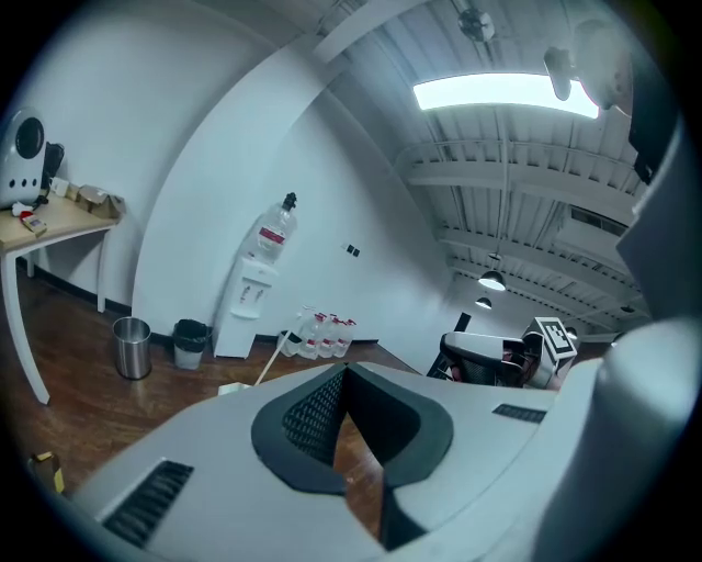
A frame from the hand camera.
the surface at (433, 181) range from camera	200.0 centimetres
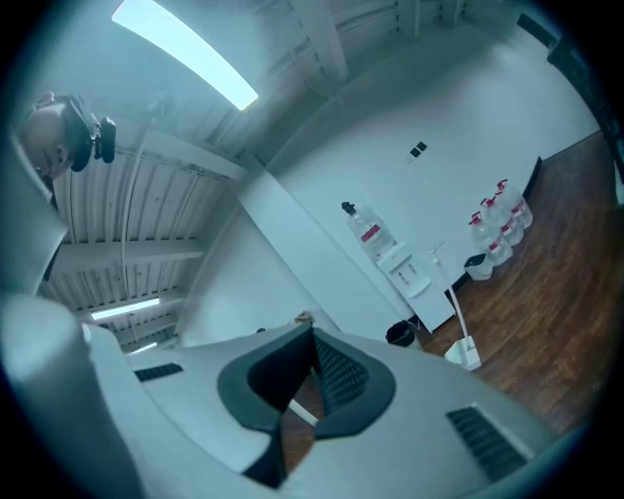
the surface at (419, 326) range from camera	120.7 centimetres
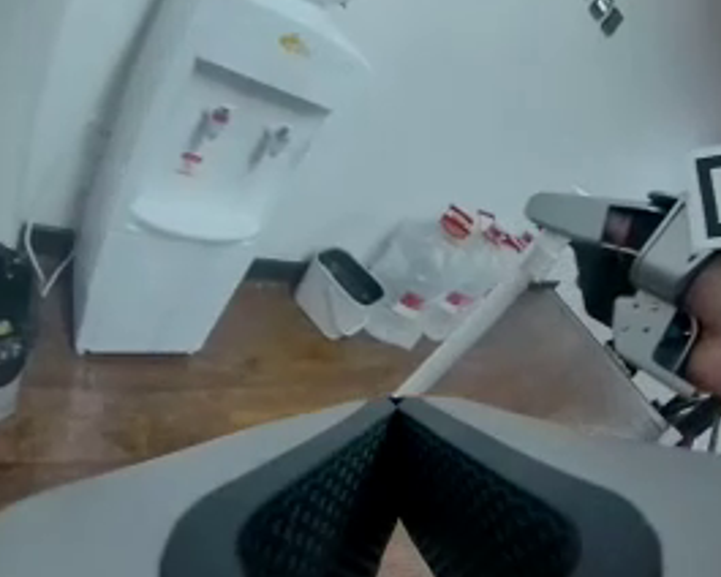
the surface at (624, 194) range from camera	220.2 centimetres
